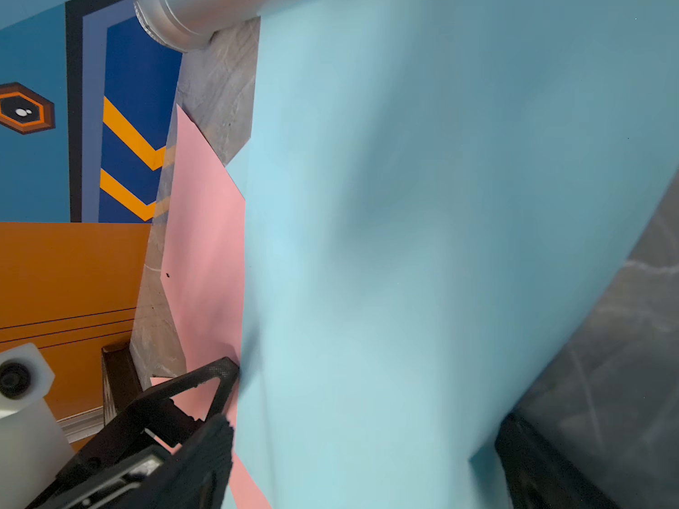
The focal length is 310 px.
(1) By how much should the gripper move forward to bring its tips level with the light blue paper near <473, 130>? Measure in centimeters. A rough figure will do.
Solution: 4
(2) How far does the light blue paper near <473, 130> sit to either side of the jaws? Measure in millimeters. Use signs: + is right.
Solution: 34
